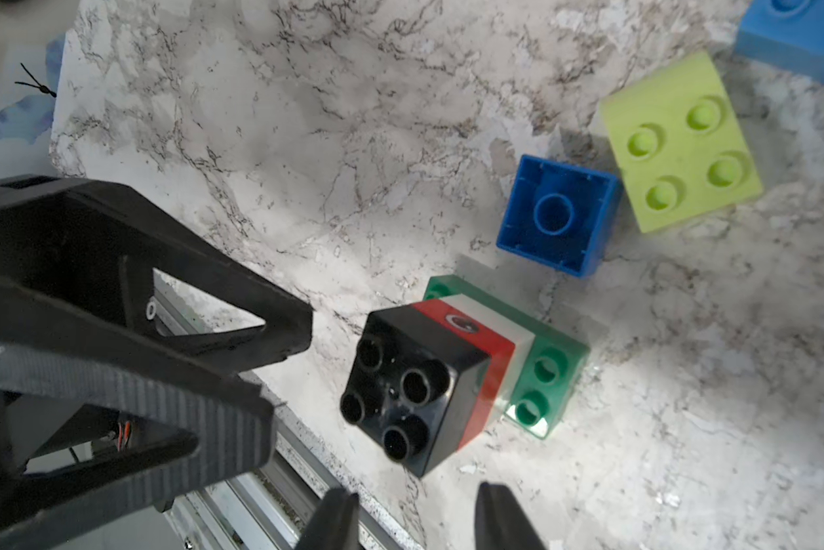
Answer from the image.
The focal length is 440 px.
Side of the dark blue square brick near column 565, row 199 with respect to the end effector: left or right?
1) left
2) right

2

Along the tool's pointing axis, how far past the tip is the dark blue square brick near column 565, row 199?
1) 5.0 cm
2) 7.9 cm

2

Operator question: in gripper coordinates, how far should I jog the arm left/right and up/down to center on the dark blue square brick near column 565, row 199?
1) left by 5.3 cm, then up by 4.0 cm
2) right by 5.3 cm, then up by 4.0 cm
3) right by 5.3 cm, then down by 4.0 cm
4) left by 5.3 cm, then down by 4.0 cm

2

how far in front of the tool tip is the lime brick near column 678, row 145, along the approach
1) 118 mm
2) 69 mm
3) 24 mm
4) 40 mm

2

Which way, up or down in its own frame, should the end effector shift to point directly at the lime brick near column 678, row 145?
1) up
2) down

1

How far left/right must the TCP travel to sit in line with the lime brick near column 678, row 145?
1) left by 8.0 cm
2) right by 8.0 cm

2

